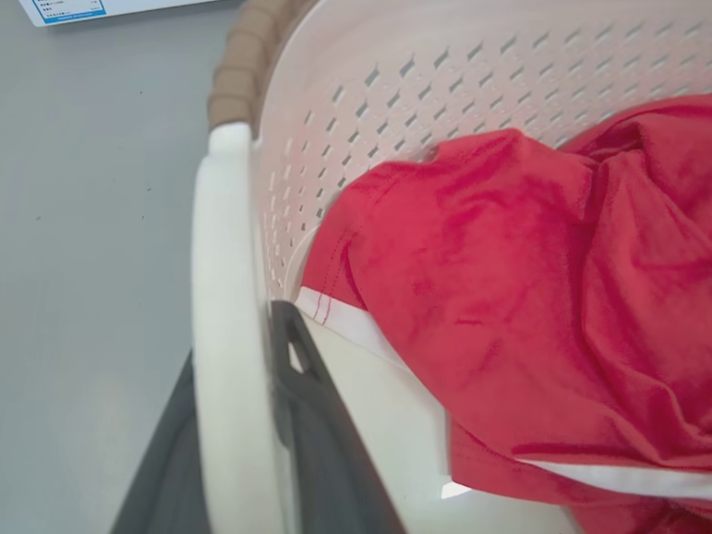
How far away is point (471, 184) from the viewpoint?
23.5 centimetres

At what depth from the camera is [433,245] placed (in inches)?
8.91

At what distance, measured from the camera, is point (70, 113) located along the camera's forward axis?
0.247 metres

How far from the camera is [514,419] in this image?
8.25 inches
